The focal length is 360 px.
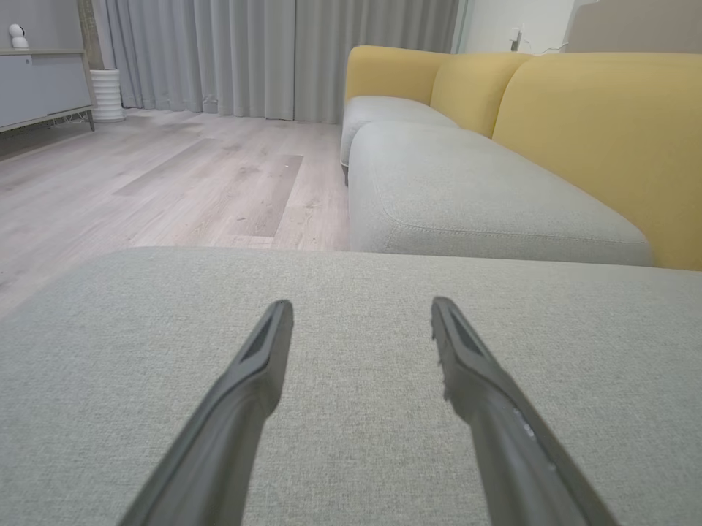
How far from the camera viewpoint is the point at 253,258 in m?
0.41

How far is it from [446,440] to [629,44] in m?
1.62

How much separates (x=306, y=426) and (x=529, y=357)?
17.9cm

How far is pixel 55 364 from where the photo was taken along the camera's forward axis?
25.2cm

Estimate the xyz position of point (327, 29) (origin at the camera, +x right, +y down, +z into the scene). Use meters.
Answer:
(-0.213, -2.092, 3.253)

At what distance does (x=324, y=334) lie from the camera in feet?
0.94

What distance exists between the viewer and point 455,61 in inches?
85.38

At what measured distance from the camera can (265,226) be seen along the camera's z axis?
1367 millimetres

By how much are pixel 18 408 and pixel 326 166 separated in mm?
2069

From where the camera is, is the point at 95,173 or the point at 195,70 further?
the point at 195,70

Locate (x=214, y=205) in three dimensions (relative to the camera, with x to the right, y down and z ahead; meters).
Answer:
(-0.561, -0.235, 1.492)

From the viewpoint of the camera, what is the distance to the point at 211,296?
13.04 inches

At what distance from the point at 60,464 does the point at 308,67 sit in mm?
3751

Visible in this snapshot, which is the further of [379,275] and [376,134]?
[376,134]

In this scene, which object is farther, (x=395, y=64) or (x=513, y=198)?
(x=395, y=64)

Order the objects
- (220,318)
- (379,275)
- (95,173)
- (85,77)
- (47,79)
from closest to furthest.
(220,318)
(379,275)
(95,173)
(47,79)
(85,77)

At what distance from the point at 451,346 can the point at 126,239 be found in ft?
4.37

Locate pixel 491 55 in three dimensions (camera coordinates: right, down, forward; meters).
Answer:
(0.691, -1.029, 1.768)

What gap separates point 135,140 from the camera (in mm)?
2376

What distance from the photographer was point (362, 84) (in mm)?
2671

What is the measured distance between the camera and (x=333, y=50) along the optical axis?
333.4cm

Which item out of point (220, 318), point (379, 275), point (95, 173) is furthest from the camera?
point (95, 173)

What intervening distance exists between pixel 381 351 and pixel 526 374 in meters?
0.11
